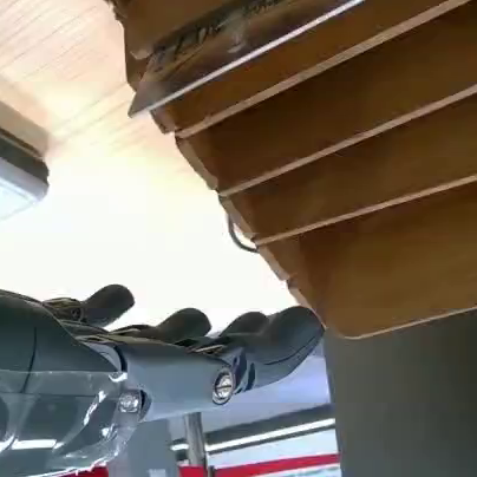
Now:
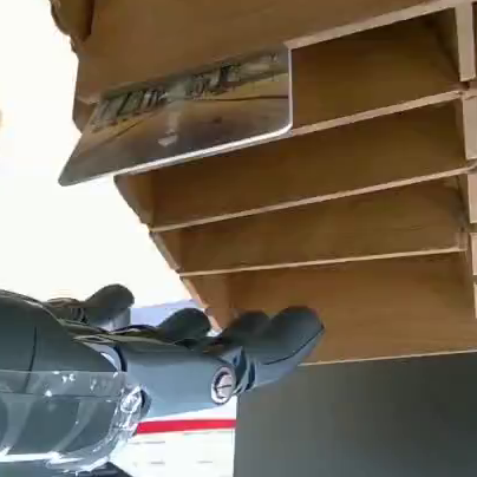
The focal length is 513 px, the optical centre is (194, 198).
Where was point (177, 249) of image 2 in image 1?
[249, 213]
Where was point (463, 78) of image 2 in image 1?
out of view
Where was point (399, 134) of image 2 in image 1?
[469, 38]
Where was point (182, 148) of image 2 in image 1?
[254, 46]
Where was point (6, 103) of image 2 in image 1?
[49, 123]
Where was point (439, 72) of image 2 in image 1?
out of view
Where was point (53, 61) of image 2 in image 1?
[91, 68]
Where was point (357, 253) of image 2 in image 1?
[445, 179]
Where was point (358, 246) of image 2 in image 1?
[445, 172]
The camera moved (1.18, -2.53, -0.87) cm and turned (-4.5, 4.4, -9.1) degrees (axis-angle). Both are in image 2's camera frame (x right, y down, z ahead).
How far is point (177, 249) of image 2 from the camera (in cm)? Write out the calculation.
Match in image 1: (249, 213)
Lens distortion: small
Without the rotation = (249, 213) rotated by (4.5, -4.4, 9.1) degrees = (210, 178)
Shift in y = 178 - 249 = -71 px
Pixels from centre = 178 - 198 = -20 px
Depth = (focal length * move down - pixels from centre * move ahead) / shift = (513 * (-2.53) - (-20) * (-0.87)) / (-71) = (-1297.89 - 17.4) / (-71) = -1315.29 / (-71) = 18.5 cm
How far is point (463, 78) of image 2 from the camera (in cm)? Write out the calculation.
Match in image 1: out of view, so can't triangulate
Depth: about 12.7 cm
